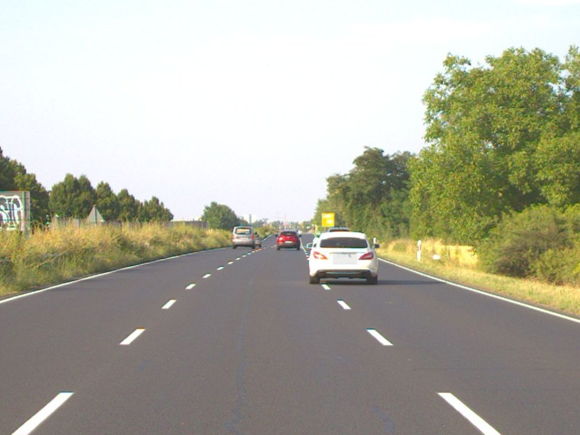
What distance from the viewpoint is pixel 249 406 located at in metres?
17.4

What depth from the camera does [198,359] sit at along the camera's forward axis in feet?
77.4

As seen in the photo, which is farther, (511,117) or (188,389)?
(511,117)

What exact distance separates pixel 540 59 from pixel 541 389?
6161 cm

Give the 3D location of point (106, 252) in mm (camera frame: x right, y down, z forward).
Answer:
(-6574, 1257, 71669)

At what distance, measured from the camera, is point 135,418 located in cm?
1627

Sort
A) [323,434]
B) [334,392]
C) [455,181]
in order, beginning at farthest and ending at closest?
[455,181], [334,392], [323,434]

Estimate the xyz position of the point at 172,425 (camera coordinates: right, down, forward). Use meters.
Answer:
(-0.92, 1.61, 15.56)

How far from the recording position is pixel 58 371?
21411mm

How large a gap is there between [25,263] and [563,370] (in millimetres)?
28792

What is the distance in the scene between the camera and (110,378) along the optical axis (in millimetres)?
20681

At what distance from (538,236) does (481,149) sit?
856cm

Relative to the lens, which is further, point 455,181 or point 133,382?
point 455,181

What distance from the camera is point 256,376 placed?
2090 cm

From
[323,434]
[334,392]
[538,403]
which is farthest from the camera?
[334,392]

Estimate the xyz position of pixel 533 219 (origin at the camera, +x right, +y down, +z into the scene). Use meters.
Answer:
(8.76, 0.06, 72.11)

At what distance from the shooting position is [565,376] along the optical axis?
21065 millimetres

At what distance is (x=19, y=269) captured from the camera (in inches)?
1948

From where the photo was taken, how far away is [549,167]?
78478 millimetres

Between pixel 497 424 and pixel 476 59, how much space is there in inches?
2552

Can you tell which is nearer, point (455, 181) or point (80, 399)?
point (80, 399)

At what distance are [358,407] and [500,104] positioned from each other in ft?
206

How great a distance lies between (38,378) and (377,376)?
351 cm
